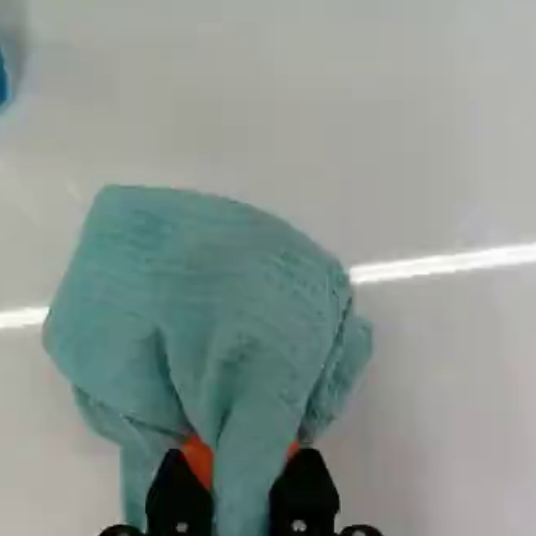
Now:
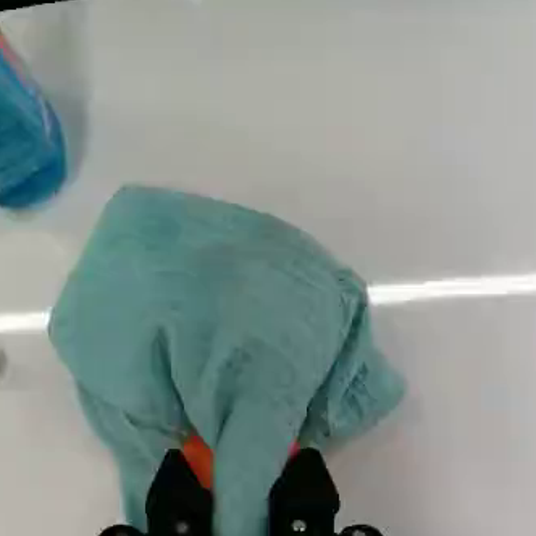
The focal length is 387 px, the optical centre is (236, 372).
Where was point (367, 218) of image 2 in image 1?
[287, 116]
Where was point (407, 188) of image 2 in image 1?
[324, 87]
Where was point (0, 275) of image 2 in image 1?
out of view
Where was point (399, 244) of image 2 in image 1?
[317, 137]
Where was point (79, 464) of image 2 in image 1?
[24, 348]
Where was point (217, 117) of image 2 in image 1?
[146, 35]
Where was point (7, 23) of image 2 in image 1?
out of view
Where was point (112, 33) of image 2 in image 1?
out of view
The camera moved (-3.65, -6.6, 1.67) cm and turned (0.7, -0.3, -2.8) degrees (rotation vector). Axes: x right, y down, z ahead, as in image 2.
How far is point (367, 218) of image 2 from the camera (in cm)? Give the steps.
Match in image 1: (287, 116)
Lens distortion: small
With the camera's turn undone = (287, 116) rotated by (-0.7, 0.3, 2.8) degrees = (301, 125)
Disparity in y = 125 - 218 = -93 px
Pixels from centre = 125 - 372 = -247 px
Depth = (focal length * move down - pixels from centre * move ahead) / disparity = (387 * (-6.6) - (-247) * 1.67) / (-93) = (-2554.2 - (-412.49)) / (-93) = -2141.71 / (-93) = 23.0 cm
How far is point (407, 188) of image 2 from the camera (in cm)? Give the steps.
Match in image 1: (324, 87)
Lens distortion: small
With the camera's turn undone = (324, 87) rotated by (-0.7, 0.3, 2.8) degrees = (339, 98)
Disparity in y = 98 - 188 = -90 px
Pixels from centre = 98 - 372 = -274 px
Depth = (focal length * move down - pixels from centre * move ahead) / disparity = (387 * (-6.6) - (-274) * 1.67) / (-90) = (-2554.2 - (-457.58)) / (-90) = -2096.62 / (-90) = 23.3 cm
